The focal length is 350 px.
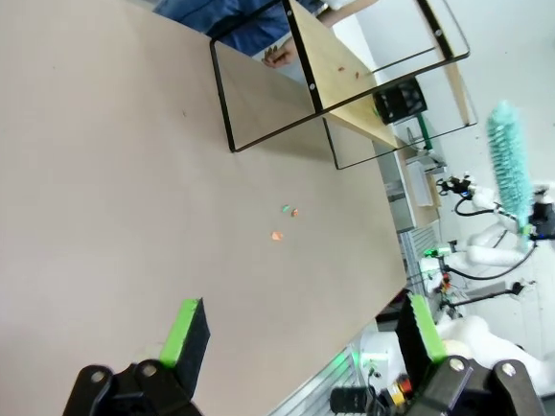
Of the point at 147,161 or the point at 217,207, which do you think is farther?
the point at 217,207

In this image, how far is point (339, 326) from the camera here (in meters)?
0.655

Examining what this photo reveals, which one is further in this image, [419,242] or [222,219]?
[419,242]

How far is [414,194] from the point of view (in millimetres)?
2049

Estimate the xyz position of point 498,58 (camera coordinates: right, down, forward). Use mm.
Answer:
(2218, -1493, 2759)

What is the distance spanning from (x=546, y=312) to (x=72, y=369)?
3.933 m

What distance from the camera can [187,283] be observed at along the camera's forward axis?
1.261 ft

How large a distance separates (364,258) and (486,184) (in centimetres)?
288.8

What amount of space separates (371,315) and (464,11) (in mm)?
2918

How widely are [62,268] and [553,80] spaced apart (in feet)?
12.695

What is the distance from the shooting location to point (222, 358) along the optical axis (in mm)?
395

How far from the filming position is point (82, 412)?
71mm

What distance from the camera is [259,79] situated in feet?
2.115

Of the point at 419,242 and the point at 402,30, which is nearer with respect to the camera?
the point at 419,242

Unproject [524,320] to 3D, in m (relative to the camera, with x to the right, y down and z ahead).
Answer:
(2.561, 1.180, 2.827)

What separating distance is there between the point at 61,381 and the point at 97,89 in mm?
302

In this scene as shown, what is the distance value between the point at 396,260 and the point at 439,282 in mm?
1150

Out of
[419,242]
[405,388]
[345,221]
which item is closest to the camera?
[345,221]

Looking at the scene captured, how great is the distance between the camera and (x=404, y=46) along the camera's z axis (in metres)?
2.637

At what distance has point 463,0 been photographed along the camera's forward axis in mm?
2281

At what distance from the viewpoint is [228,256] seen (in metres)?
0.453

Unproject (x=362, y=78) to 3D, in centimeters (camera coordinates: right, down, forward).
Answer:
(17.1, -26.2, 65.3)

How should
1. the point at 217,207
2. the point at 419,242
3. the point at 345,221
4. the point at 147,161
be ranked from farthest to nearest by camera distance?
the point at 419,242, the point at 345,221, the point at 217,207, the point at 147,161
